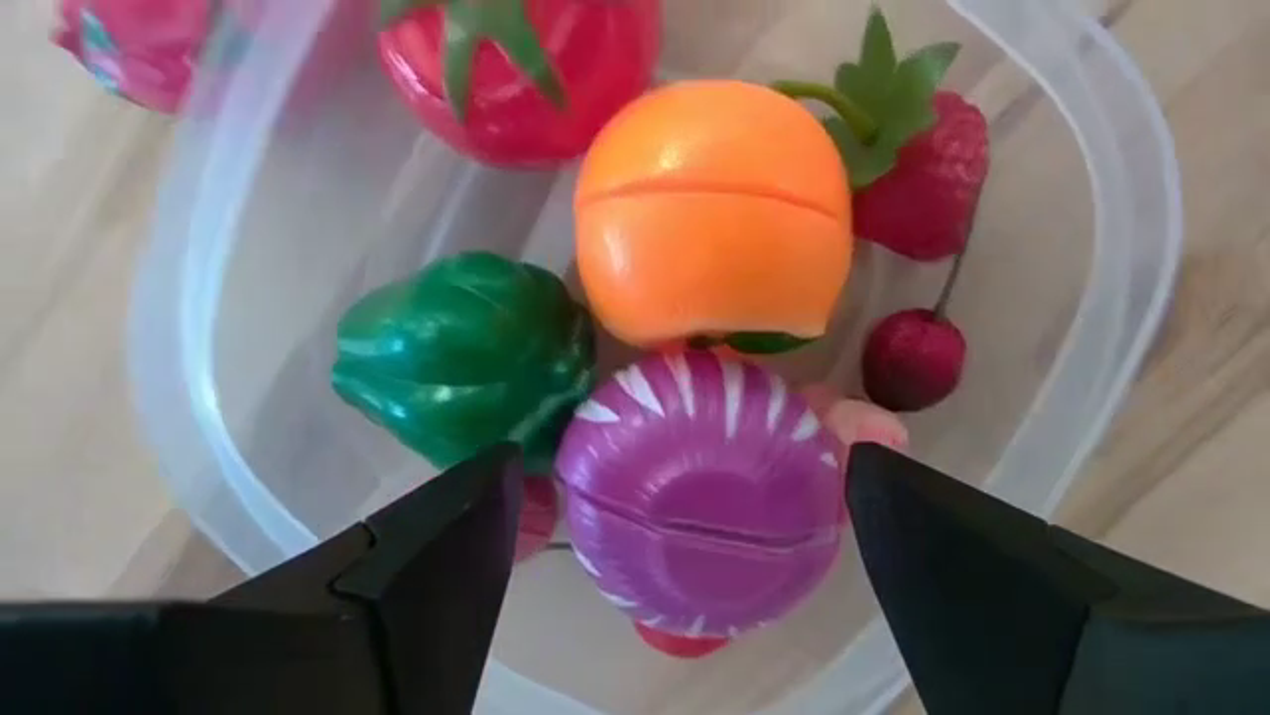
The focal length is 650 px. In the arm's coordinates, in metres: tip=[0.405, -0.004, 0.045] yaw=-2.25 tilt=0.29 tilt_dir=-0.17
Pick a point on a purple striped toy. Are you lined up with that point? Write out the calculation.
Purple striped toy: at (693, 487)
Going straight down, the gripper lands at: (699, 477)
Error right in the image ≈ 0.000 m
Error up in the image ≈ 0.000 m
Image right, in the arm's axes = (cos(yaw), sin(yaw)) = (cos(-2.25), sin(-2.25)) = (-0.628, -0.778)
Image up, in the arm's axes = (-sin(yaw), cos(yaw)) = (0.778, -0.628)
Move = error right × image right + error up × image up = 0.000 × (-0.628, -0.778) + 0.000 × (0.778, -0.628) = (0.000, 0.000) m
Goal = tip + move = (0.405, -0.004) + (0.000, 0.000) = (0.405, -0.004) m
Distance to move = √(0.000² + 0.000²) = 0.000 m
Lined up (within 0.02 m)? 0.000 < 0.02, so yes
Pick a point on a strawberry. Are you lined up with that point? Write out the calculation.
Strawberry: at (929, 169)
Going straight down, the gripper lands at: (699, 477)
Error right in the image ≈ 0.043 m
Error up in the image ≈ 0.055 m
Image right, in the arm's axes = (cos(yaw), sin(yaw)) = (cos(-2.25), sin(-2.25)) = (-0.628, -0.778)
Image up, in the arm's axes = (-sin(yaw), cos(yaw)) = (0.778, -0.628)
Move = error right × image right + error up × image up = 0.043 × (-0.628, -0.778) + 0.055 × (0.778, -0.628) = (0.016, -0.068) m
Goal = tip + move = (0.405, -0.004) + (0.016, -0.068) = (0.421, -0.072) m
Distance to move = √(0.016² + (-0.068)²) = 0.070 m
Lined up (within 0.02 m)? 0.070 ≥ 0.02, so no
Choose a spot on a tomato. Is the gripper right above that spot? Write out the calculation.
Tomato: at (520, 80)
Going straight down, the gripper lands at: (699, 477)
Error right in the image ≈ -0.031 m
Error up in the image ≈ 0.067 m
Image right, in the arm's axes = (cos(yaw), sin(yaw)) = (cos(-2.25), sin(-2.25)) = (-0.628, -0.778)
Image up, in the arm's axes = (-sin(yaw), cos(yaw)) = (0.778, -0.628)
Move = error right × image right + error up × image up = -0.031 × (-0.628, -0.778) + 0.067 × (0.778, -0.628) = (0.072, -0.018) m
Goal = tip + move = (0.405, -0.004) + (0.072, -0.018) = (0.477, -0.022) m
Distance to move = √(0.072² + (-0.018)²) = 0.074 m
Lined up (within 0.02 m)? 0.074 ≥ 0.02, so no
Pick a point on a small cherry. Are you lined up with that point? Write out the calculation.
Small cherry: at (913, 358)
Going straight down, the gripper lands at: (699, 477)
Error right in the image ≈ 0.045 m
Error up in the image ≈ 0.017 m
Image right, in the arm's axes = (cos(yaw), sin(yaw)) = (cos(-2.25), sin(-2.25)) = (-0.628, -0.778)
Image up, in the arm's axes = (-sin(yaw), cos(yaw)) = (0.778, -0.628)
Move = error right × image right + error up × image up = 0.045 × (-0.628, -0.778) + 0.017 × (0.778, -0.628) = (-0.015, -0.046) m
Goal = tip + move = (0.405, -0.004) + (-0.015, -0.046) = (0.390, -0.050) m
Distance to move = √((-0.015)² + (-0.046)²) = 0.048 m
Lined up (within 0.02 m)? 0.048 ≥ 0.02, so no
